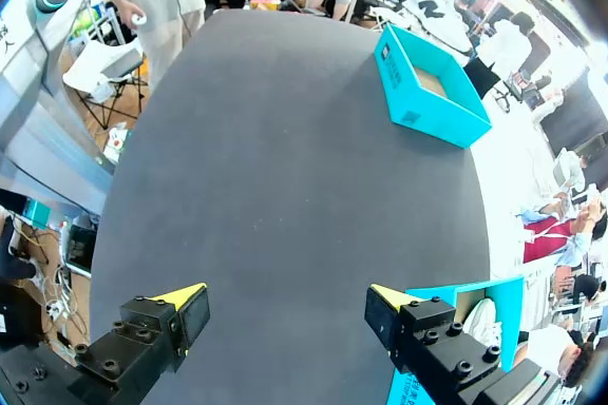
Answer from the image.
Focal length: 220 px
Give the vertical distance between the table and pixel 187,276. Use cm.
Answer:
About 0.0 cm
